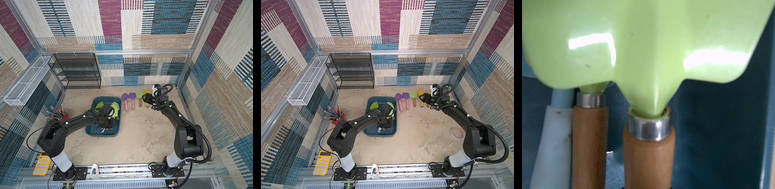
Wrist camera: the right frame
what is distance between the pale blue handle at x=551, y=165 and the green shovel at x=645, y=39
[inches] 3.8 in
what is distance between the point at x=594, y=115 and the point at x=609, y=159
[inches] 2.2 in
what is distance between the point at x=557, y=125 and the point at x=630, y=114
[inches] 2.4 in
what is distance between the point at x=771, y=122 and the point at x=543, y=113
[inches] 5.6 in
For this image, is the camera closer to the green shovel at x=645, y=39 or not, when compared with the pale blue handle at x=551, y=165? yes
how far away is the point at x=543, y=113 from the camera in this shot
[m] 0.109 m
